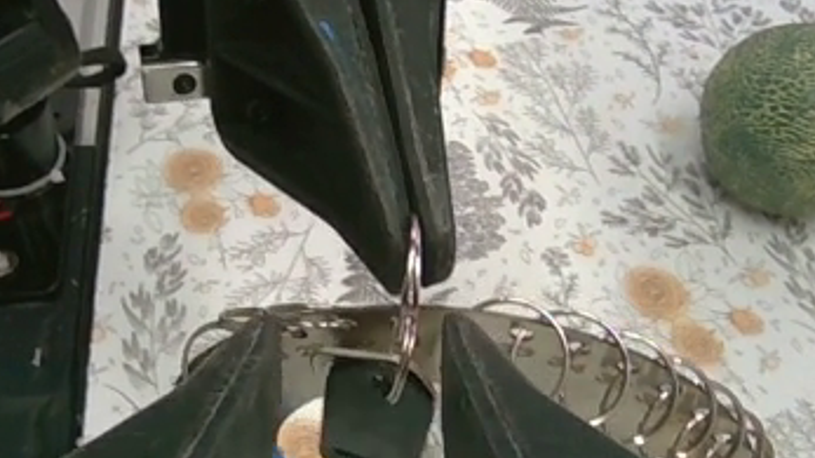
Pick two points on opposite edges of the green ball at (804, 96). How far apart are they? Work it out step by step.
Physical size: about 11.7 cm
Opposite edges: (804, 24), (804, 217)
Size in pixels = 217 - 24 = 193 px
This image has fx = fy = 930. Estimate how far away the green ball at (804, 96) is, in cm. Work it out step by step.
Depth = focal length * physical size / size in pixels = 930 * 11.7 / 193 = 56.4 cm
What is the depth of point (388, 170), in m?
0.174
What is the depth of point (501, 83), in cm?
68.6
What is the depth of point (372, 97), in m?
0.177
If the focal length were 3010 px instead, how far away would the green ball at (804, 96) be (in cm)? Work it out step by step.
Depth = focal length * physical size / size in pixels = 3010 * 11.7 / 193 = 182.5 cm
